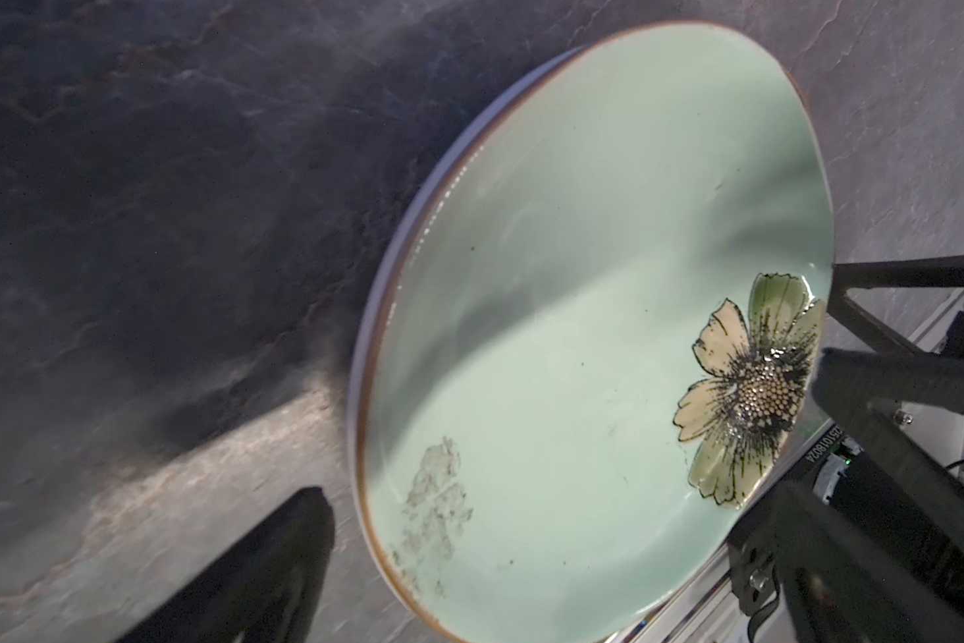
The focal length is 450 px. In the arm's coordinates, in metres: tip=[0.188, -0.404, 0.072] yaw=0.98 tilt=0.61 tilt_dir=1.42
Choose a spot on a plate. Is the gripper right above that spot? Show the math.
Plate: at (572, 316)
Where the gripper would land: (468, 433)
Offset right in the picture ≈ 0.040 m
Offset up in the picture ≈ 0.023 m
Picture right, in the arm's axes = (cos(yaw), sin(yaw)) = (cos(0.98), sin(0.98)) = (0.557, 0.830)
Picture up, in the arm's axes = (-sin(yaw), cos(yaw)) = (-0.830, 0.557)
Move = offset right · picture right + offset up · picture up = 0.040 · (0.557, 0.830) + 0.023 · (-0.830, 0.557) = (0.003, 0.046) m
Target = tip + move = (0.188, -0.404) + (0.003, 0.046) = (0.191, -0.358) m
Distance to move = √(0.003² + 0.046²) = 0.046 m
Lined up (within 0.02 m)? 0.046 ≥ 0.02, so no
